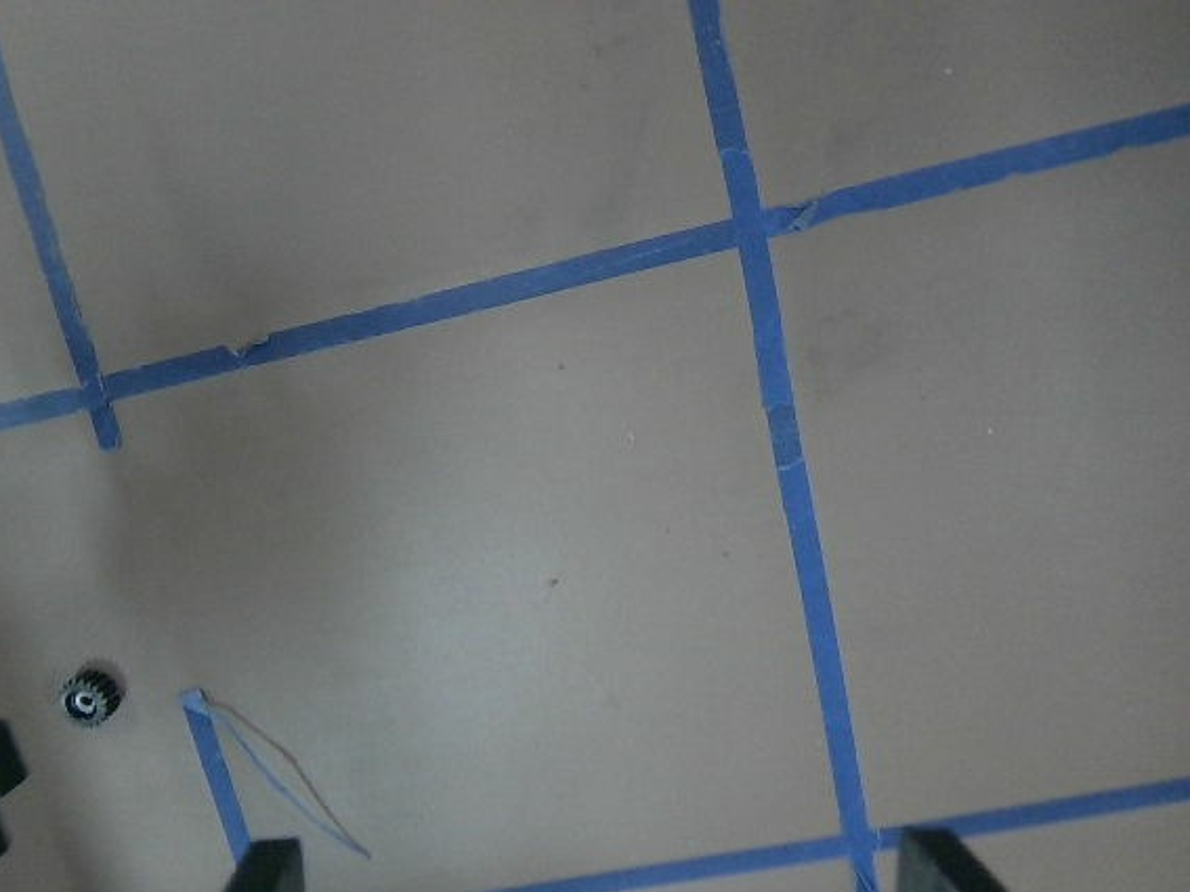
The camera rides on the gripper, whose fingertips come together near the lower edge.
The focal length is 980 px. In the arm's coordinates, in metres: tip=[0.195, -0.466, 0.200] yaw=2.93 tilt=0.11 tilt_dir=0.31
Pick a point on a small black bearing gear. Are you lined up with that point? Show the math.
Small black bearing gear: at (91, 693)
Spot straight below the gripper: (607, 565)
Gap right in the image ≈ -0.206 m
Gap up in the image ≈ -0.051 m
Image right, in the arm's axes = (cos(yaw), sin(yaw)) = (cos(2.93), sin(2.93)) = (-0.978, 0.210)
Image up, in the arm's axes = (-sin(yaw), cos(yaw)) = (-0.210, -0.978)
Move = gap right * image right + gap up * image up = -0.206 * (-0.978, 0.210) + (-0.051) * (-0.210, -0.978) = (0.212, 0.007) m
New position = tip + move = (0.195, -0.466) + (0.212, 0.007) = (0.407, -0.459) m
Distance to move = sqrt(0.212^2 + 0.007^2) = 0.212 m
Lined up (within 0.02 m)? 0.212 >= 0.02, so no
